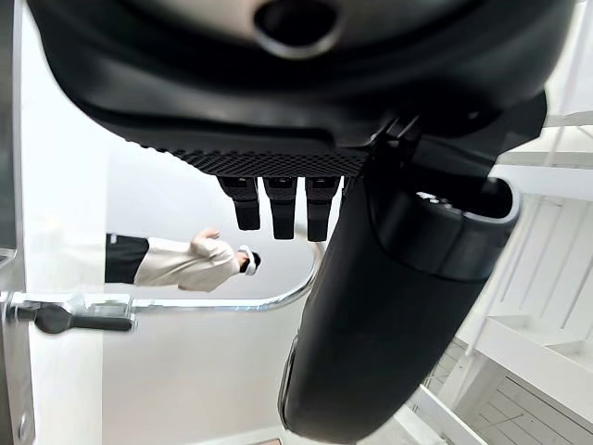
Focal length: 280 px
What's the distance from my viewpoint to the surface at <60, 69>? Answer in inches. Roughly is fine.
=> 2 inches.
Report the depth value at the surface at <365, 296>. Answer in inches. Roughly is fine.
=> 3 inches.
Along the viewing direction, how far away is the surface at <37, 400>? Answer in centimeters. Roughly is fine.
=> 22 centimeters.
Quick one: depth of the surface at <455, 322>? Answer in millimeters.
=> 70 millimeters.
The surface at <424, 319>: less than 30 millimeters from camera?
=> No.
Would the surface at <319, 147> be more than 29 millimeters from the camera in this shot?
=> Yes.
